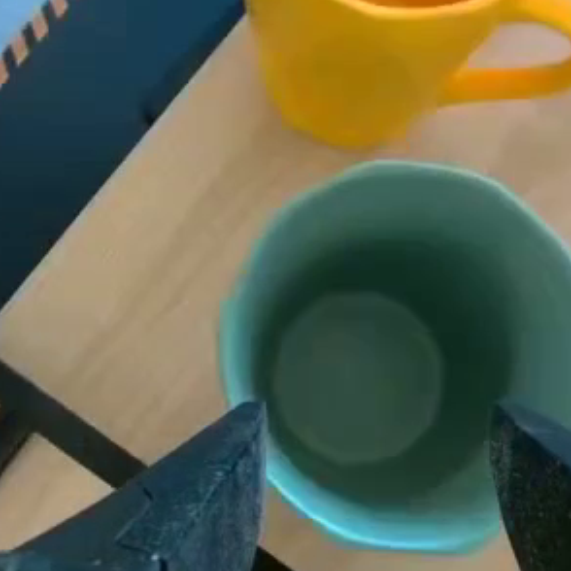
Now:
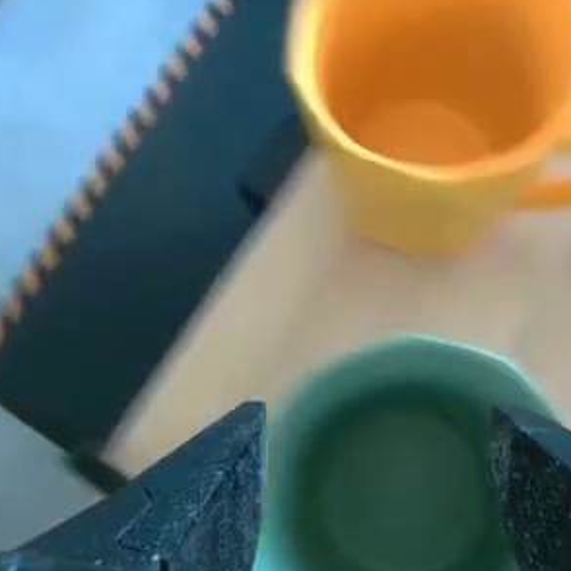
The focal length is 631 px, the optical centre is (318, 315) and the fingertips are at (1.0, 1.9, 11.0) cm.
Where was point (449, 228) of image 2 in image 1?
[381, 103]
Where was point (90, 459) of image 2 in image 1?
out of view
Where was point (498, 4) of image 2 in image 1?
out of view
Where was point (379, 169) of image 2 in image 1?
[327, 2]
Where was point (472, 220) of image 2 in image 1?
[409, 93]
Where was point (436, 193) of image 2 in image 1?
[378, 40]
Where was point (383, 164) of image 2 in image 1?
out of view
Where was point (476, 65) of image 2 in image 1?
out of view
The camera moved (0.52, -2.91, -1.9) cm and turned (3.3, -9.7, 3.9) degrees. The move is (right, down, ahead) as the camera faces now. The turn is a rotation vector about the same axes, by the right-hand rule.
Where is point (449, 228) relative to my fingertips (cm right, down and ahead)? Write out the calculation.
In image 1: (381, 103)
Lens distortion: small
With the camera's turn undone = (381, 103) rotated by (-3.3, 9.7, -3.9) degrees = (476, 130)
Parallax in y = 130 - 228 = -98 px
Pixels from centre = 130 - 315 = -185 px
Depth = (focal length * move down - pixels from centre * move ahead) / parallax = (631 * (-2.91) - (-185) * (-1.9)) / (-98) = (-1836.21 - 351.5) / (-98) = -2187.71 / (-98) = 22.3 cm
Right of the camera = (x - centre x) * depth / focal length = (449 - 318) * 22.3 / 631 = 4.6 cm
Down from the camera = (y - centre y) * depth / focal length = (228 - 315) * 22.3 / 631 = -3.1 cm
Offset = (right, down, depth) - fingertips = (4.6, -3.1, 22.3) - (1.0, 1.9, 11.0) = (3.6, -5.0, 11.3) cm
Between the fingers? no
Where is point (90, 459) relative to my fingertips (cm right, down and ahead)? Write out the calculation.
In image 1: out of view, so can't triangulate
Depth: about 23.2 cm
Right of the camera = (x - centre x) * depth / focal length = (90 - 318) * 23.2 / 631 = -8.4 cm
Down from the camera = (y - centre y) * depth / focal length = (459 - 315) * 23.2 / 631 = 5.3 cm
Offset = (right, down, depth) - fingertips = (-8.4, 5.3, 23.2) - (1.0, 1.9, 11.0) = (-9.4, 3.4, 12.2) cm
Between the fingers? no
